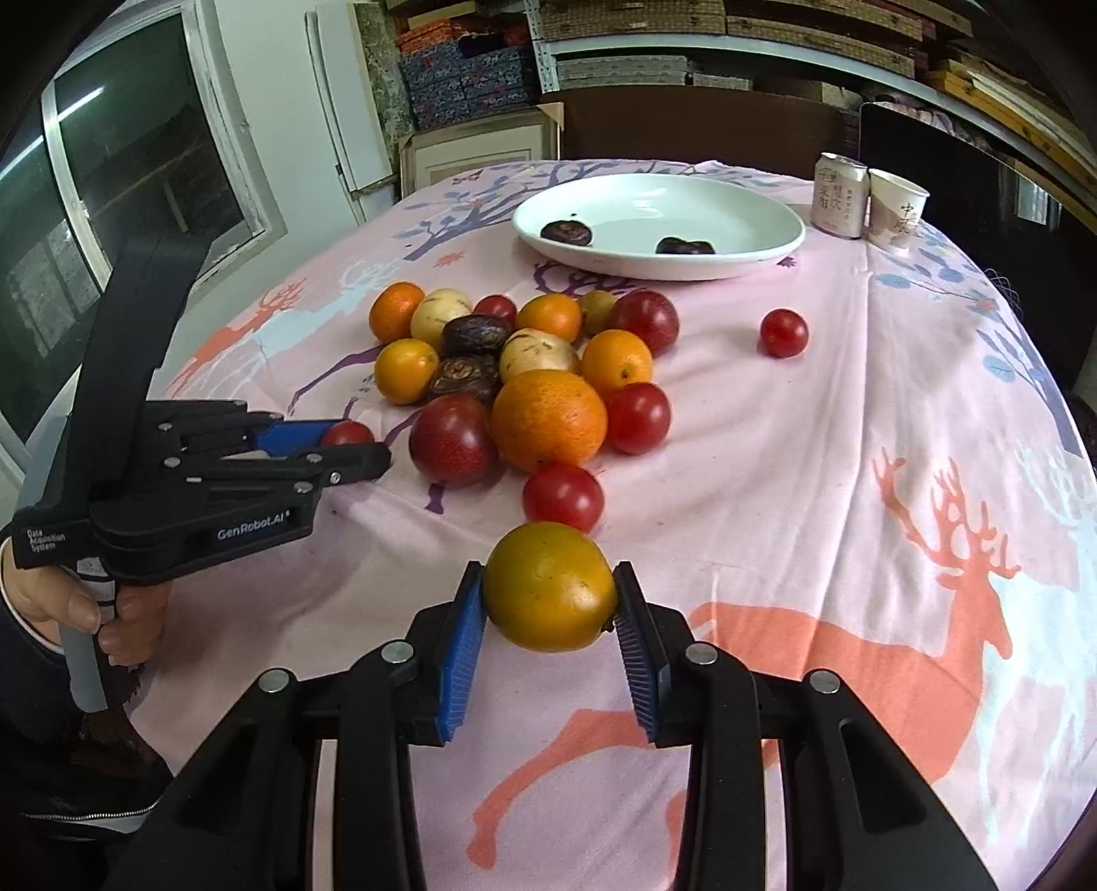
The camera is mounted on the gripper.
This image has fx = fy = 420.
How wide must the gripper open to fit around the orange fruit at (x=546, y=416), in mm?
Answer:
It measures about 46 millimetres.
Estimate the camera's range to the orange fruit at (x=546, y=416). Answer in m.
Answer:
0.156 metres.
